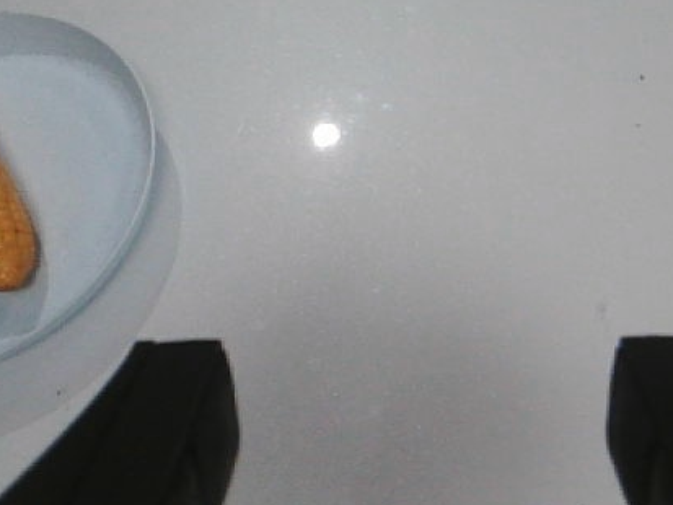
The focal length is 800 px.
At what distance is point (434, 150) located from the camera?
0.363 metres

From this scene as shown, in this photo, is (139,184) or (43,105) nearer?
(139,184)

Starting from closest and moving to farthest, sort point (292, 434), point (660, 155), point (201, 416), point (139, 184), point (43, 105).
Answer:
point (201, 416) < point (292, 434) < point (660, 155) < point (139, 184) < point (43, 105)

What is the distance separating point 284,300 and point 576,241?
0.127 meters

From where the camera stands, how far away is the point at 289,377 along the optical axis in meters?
0.333

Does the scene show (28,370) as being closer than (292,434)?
No

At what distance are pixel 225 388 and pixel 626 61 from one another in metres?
0.318

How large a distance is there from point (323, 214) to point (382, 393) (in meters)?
0.084

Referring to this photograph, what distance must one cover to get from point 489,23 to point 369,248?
13.3cm

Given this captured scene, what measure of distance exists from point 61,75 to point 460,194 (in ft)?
0.681

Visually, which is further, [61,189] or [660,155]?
[61,189]

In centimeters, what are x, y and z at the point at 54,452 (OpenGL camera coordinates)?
(-3.0, -2.1, -9.2)

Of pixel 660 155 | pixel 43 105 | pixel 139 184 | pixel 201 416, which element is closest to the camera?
pixel 201 416

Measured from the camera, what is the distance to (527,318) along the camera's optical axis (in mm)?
328

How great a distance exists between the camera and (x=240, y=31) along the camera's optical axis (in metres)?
0.404

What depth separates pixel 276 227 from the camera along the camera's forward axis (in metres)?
0.359

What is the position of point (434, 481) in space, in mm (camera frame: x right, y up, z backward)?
(37, -86, -310)

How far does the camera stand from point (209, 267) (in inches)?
13.99

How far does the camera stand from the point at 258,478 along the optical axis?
12.59 inches

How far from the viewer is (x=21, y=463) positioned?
334 millimetres

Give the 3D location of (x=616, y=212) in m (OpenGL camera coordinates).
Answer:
(0.121, 0.017, -0.340)

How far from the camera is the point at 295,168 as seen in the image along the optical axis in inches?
14.51

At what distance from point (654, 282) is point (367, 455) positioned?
0.136 metres
